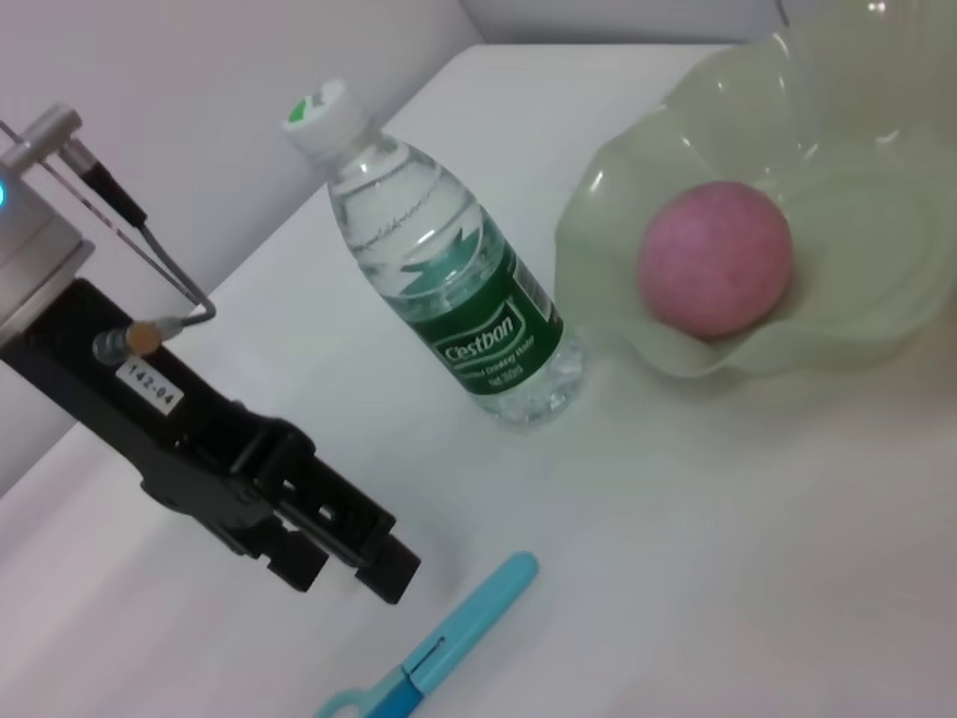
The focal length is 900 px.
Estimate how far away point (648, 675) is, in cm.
31.5
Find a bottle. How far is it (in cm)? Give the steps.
Position in the image: (441, 277)
Edge pixels: (308, 95), (557, 412)
Span in the image = sqrt((557 - 308)^2 + (412 - 95)^2) = 403 px
True span: about 17.8 cm
Distance from the camera = focal length * true span / span in the image = 900 * 17.8 / 403 = 39.8 cm
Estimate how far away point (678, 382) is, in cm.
40.0
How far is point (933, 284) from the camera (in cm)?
35.2
